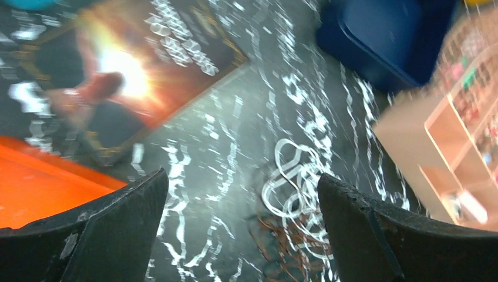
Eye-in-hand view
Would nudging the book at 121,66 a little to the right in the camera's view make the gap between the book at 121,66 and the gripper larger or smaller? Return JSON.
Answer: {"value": "smaller"}
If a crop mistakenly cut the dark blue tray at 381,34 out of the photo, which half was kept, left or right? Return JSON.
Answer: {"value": "left"}
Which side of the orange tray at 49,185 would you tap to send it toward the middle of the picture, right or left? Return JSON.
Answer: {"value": "left"}
